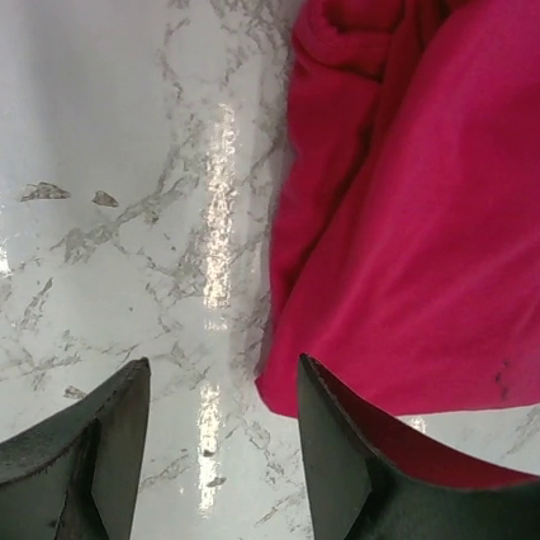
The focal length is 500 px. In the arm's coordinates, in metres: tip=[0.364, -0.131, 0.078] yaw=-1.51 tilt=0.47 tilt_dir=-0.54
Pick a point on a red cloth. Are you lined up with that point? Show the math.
Red cloth: pixel (449, 246)
Going straight down, the gripper lands at: (177, 276)
Gap right in the image ≈ 0.103 m
Gap up in the image ≈ 0.015 m
Image right, in the arm's axes = (cos(yaw), sin(yaw)) = (cos(-1.51), sin(-1.51)) = (0.061, -0.998)
Image up, in the arm's axes = (-sin(yaw), cos(yaw)) = (0.998, 0.061)
Move = gap right × image right + gap up × image up = 0.103 × (0.061, -0.998) + 0.015 × (0.998, 0.061) = (0.021, -0.102) m
Goal = tip + move = (0.364, -0.131) + (0.021, -0.102) = (0.385, -0.233) m
Length of the move = √(0.021² + (-0.102)²) = 0.104 m
Lined up (within 0.02 m)? 0.104 ≥ 0.02, so no
